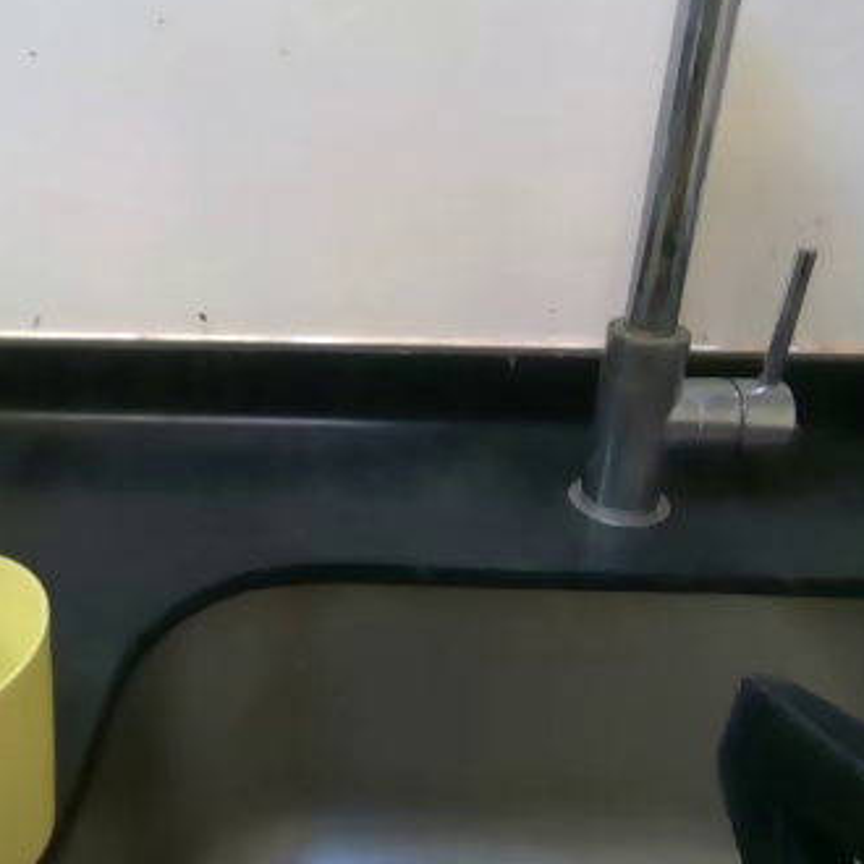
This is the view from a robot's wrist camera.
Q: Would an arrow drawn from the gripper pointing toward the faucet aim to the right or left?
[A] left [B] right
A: [B]
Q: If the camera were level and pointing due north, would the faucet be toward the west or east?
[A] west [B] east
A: [B]
